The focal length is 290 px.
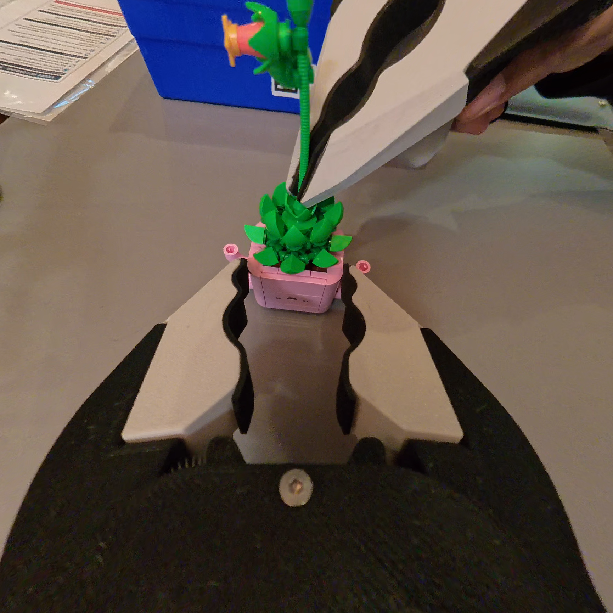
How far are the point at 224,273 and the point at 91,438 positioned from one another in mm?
72

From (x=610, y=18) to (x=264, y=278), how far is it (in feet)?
0.532

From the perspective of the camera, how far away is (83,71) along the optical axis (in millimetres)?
279

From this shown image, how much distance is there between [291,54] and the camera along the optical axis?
77mm

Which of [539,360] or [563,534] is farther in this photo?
[539,360]

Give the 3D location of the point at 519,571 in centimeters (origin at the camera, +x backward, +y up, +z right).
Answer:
(-4.4, -3.8, 3.1)

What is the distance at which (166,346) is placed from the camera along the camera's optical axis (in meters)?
0.084

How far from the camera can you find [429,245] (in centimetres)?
22.3

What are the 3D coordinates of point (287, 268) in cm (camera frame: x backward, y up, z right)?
(-12.7, 1.8, -0.9)

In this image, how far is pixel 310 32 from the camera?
215 millimetres

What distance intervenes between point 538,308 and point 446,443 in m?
0.197

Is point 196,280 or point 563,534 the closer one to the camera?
point 563,534

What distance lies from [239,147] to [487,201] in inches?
8.92

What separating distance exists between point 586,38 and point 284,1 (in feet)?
0.649

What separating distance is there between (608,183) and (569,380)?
22.6 centimetres

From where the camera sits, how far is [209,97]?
26.9cm

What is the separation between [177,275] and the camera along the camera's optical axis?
0.190 metres

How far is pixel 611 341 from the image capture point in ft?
0.655

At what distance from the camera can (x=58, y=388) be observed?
15.4 cm

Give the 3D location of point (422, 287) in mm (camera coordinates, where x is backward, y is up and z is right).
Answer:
(-205, 15, 81)

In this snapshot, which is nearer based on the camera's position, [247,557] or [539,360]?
[247,557]
